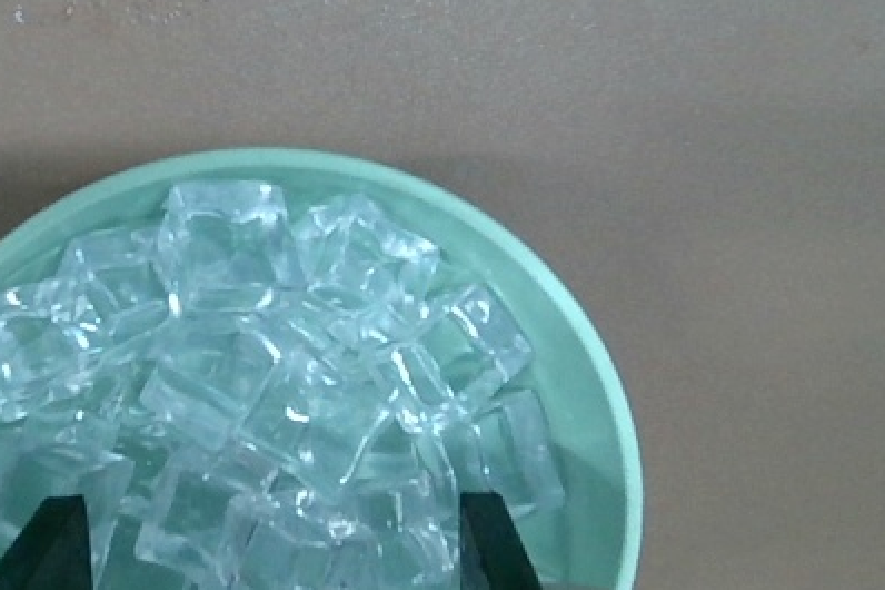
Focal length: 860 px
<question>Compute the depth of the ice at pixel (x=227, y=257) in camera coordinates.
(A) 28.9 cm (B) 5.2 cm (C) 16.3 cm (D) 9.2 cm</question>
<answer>(C)</answer>
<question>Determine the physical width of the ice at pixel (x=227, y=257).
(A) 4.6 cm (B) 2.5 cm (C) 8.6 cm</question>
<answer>(B)</answer>
